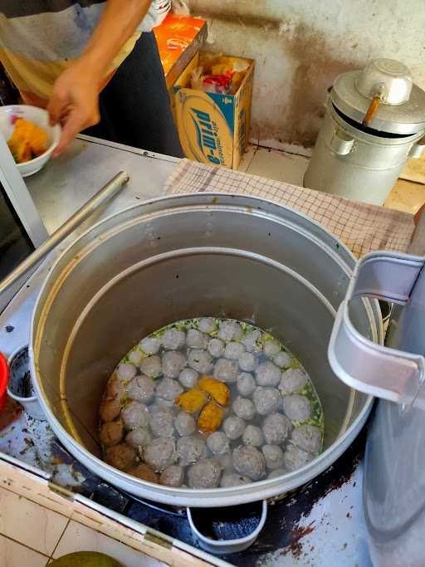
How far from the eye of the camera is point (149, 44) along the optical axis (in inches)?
42.9

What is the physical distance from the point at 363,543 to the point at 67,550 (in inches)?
20.0

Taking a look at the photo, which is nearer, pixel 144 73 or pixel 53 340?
pixel 53 340

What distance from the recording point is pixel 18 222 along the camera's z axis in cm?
77

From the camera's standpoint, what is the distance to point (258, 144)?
2115 millimetres

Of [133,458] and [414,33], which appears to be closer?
[133,458]

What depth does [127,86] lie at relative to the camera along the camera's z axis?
1107 millimetres

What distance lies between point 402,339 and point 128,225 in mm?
511

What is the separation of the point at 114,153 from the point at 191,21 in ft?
3.48

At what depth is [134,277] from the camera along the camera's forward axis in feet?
2.89

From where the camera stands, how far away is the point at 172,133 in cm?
122

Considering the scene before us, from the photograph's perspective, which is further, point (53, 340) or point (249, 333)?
point (249, 333)

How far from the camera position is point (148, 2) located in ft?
2.94

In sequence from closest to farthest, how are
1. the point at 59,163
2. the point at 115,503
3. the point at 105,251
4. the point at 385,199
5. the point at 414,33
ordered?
the point at 115,503 → the point at 105,251 → the point at 59,163 → the point at 414,33 → the point at 385,199

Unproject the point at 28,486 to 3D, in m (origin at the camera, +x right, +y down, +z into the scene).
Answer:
(-0.26, 0.29, 0.59)

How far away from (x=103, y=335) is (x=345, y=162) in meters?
1.07

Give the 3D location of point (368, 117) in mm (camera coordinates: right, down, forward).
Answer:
(487, -517, 1280)

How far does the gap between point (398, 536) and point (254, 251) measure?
59cm

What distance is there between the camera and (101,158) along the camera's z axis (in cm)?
99

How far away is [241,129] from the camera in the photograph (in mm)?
1868

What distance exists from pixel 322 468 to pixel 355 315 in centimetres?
24

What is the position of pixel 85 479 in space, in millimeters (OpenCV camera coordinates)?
(-185, 284, 597)

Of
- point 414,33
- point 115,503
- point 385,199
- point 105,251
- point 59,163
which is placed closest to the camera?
point 115,503
